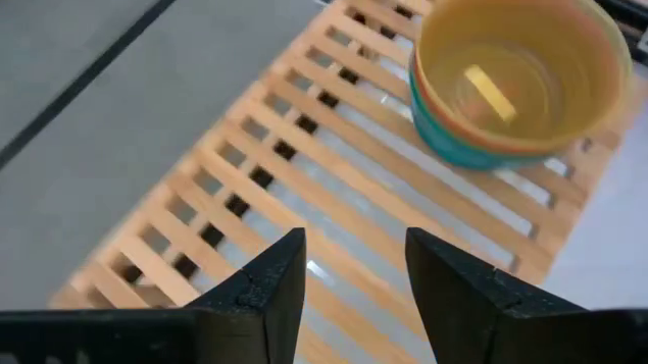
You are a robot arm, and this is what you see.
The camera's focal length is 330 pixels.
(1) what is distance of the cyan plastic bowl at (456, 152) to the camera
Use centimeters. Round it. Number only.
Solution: 21
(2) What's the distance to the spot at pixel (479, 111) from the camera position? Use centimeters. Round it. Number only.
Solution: 22
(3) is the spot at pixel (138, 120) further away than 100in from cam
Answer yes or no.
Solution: no
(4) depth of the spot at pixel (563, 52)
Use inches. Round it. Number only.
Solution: 9
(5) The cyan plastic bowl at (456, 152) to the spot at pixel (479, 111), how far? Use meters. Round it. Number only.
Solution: 0.04
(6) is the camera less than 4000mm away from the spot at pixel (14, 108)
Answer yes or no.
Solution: yes
